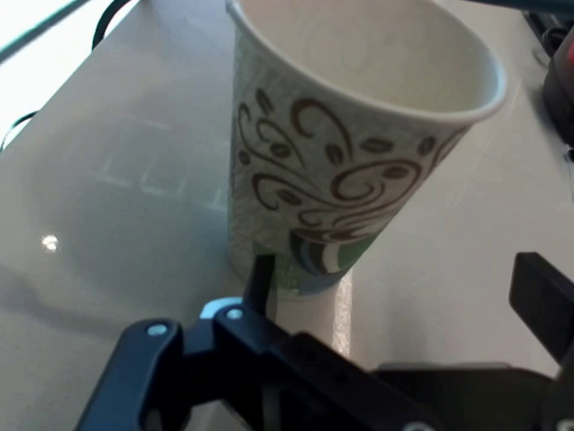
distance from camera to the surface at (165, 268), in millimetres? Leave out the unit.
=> 195
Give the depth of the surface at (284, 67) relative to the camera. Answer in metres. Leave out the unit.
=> 0.108
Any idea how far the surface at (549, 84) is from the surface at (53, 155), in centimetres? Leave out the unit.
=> 40.5
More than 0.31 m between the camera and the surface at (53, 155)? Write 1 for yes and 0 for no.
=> 0
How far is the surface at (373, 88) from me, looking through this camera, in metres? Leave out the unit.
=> 0.181
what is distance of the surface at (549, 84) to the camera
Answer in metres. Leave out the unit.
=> 0.392
